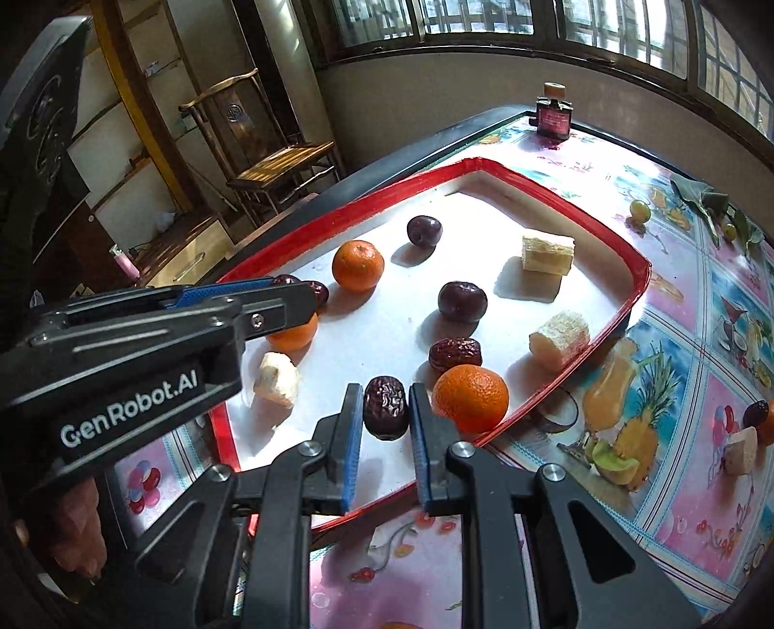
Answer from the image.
To reach the dark plum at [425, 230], the small dark-red bottle would have to move horizontally in the image, toward the left.
Along the image's vertical axis, the dark plum is displaced from the small dark-red bottle in this direction: down.
